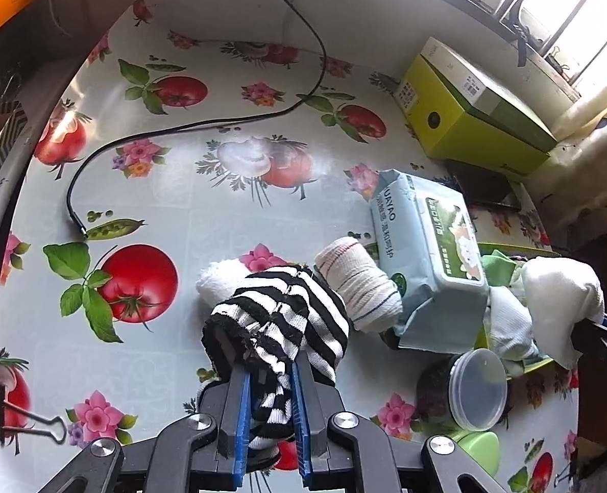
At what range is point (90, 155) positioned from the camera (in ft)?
0.84

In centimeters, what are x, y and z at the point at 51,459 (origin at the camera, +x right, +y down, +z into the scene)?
(-18.8, 15.8, 13.7)

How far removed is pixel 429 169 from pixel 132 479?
450mm

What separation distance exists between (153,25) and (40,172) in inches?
11.44

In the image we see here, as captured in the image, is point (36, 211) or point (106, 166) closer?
point (36, 211)

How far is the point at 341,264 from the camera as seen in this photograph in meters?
0.25

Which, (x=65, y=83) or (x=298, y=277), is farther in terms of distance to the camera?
(x=65, y=83)

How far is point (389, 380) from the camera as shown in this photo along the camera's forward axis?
0.25 m

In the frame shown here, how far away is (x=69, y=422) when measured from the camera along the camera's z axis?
158mm

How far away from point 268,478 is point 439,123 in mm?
457

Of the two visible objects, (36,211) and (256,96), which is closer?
(36,211)

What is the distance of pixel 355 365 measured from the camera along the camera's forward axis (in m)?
0.25

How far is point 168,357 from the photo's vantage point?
0.21 metres

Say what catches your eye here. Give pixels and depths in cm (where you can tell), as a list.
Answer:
- black cable (188,126)
- binder clip (24,421): 14.1 cm
- striped beige roll (359,286): 23.9 cm
- black-and-white striped sock (284,316): 11.2 cm
- clear-lidded jar (474,389)

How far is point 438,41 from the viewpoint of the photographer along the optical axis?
0.37 meters

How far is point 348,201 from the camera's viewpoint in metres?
0.33

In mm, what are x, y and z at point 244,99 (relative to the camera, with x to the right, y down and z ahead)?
(-69, -186, 360)

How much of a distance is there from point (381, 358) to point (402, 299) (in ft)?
0.18
